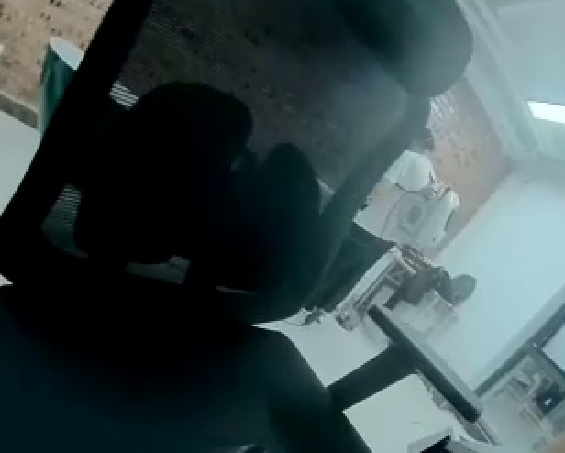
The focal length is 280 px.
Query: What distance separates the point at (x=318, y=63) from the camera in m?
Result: The distance between the lens and the point at (x=318, y=63) is 0.38 meters.
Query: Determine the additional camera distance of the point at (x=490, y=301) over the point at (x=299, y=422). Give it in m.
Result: Along the optical axis, the point at (x=490, y=301) is offset behind the point at (x=299, y=422) by 1.68 meters.
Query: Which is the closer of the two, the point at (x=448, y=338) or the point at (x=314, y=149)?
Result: Weighing the point at (x=448, y=338) against the point at (x=314, y=149) for camera distance, the nearer is the point at (x=314, y=149).
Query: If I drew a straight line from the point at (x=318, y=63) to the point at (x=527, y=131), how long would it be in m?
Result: Going straight from the point at (x=318, y=63) to the point at (x=527, y=131) covers 3.19 meters.
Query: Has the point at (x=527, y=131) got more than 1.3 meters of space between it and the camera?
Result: yes
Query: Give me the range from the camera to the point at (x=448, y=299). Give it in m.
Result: Measured from the camera, the point at (x=448, y=299) is 2.10 meters away.
